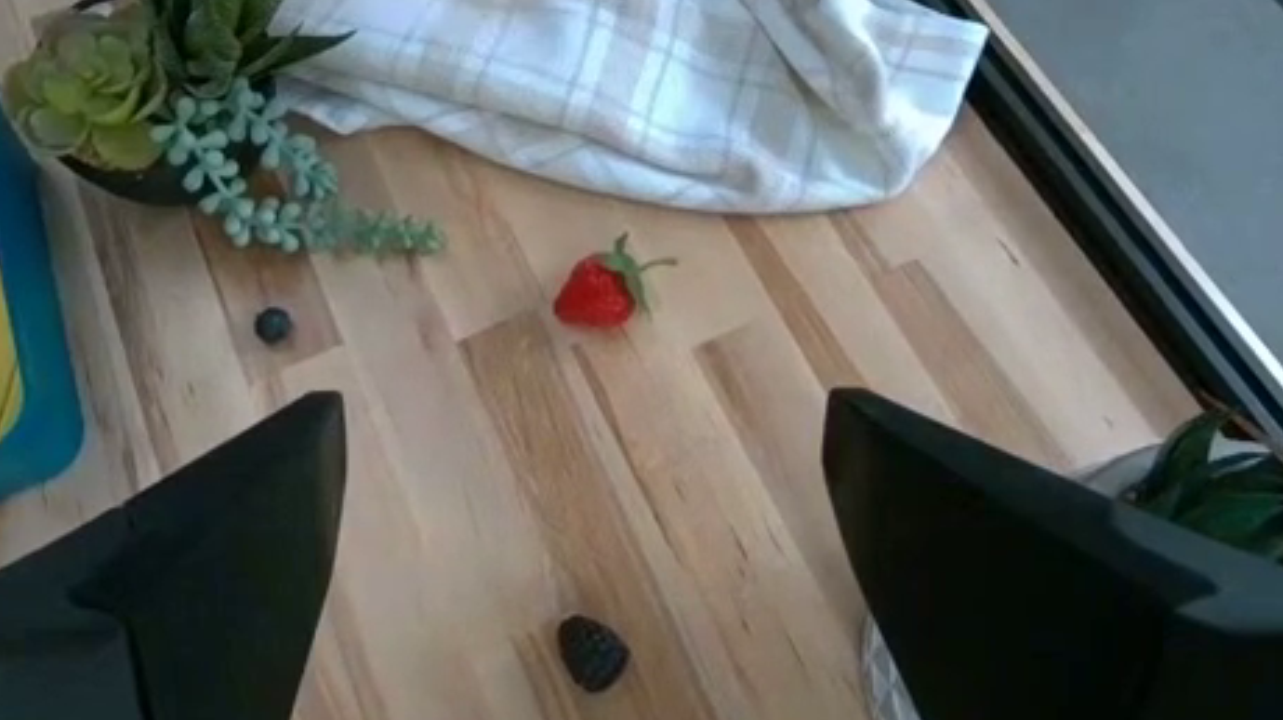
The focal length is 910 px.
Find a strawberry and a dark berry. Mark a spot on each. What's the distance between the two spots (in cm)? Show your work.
Strawberry: at (601, 288), depth ≈ 37.4 cm
Dark berry: at (589, 657), depth ≈ 32.9 cm
Difference across the image ≈ 13.4 cm
Depth difference = 37.4 − 32.9 = 4.5 cm
Distance = √(difference across the image² + depth difference²) = √(13.4² + 4.5²) = 14.1 cm
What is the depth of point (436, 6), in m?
0.425
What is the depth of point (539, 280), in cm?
40.2
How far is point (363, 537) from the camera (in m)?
0.358
